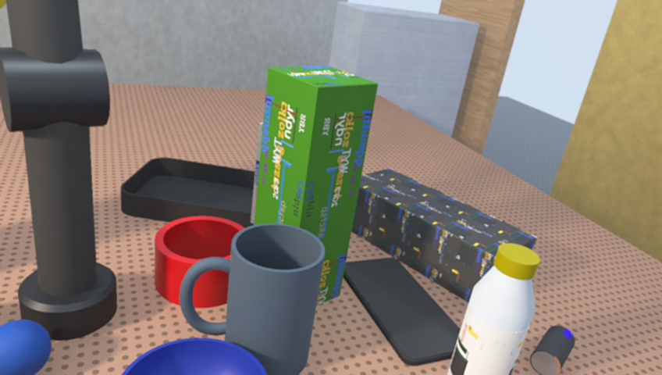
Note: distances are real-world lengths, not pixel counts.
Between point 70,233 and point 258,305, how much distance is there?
0.508 ft

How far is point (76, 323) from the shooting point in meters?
0.402

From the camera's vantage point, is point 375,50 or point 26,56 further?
point 375,50

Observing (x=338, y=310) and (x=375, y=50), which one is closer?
(x=338, y=310)

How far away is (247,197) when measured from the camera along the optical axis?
0.688m

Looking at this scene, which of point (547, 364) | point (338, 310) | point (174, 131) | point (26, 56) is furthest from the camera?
point (174, 131)

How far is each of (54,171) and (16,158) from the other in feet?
1.361

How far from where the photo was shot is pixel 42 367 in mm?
368

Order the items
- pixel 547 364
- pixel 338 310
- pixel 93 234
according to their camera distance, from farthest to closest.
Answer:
1. pixel 338 310
2. pixel 547 364
3. pixel 93 234

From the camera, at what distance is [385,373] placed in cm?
42.7

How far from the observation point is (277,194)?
44.8 cm

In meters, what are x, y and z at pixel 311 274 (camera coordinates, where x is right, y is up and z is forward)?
(-0.014, -0.064, 0.370)

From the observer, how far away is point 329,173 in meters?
0.432

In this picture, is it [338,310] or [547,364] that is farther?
[338,310]

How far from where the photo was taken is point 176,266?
45.3 cm

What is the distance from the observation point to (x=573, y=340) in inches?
18.58

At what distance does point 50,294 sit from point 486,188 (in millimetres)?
668

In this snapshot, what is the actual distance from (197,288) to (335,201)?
14.9 cm

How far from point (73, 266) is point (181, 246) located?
134 mm

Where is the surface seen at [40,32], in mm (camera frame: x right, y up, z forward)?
(-189, 101, 329)

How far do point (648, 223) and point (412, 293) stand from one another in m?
2.252

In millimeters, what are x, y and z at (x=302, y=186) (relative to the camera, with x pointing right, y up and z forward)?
(-24, 1, 420)

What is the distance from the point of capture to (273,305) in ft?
1.201
